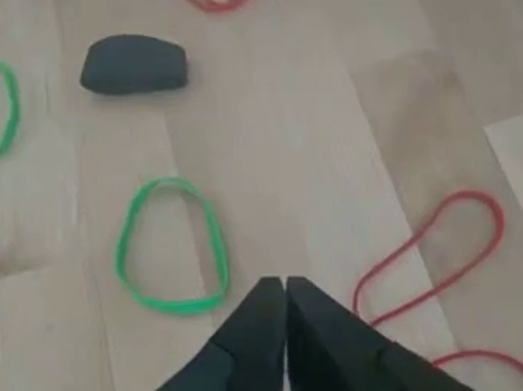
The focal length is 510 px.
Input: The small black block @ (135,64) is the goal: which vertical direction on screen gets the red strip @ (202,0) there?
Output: down
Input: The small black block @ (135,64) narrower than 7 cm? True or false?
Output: True.
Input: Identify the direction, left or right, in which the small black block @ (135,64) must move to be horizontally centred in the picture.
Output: right
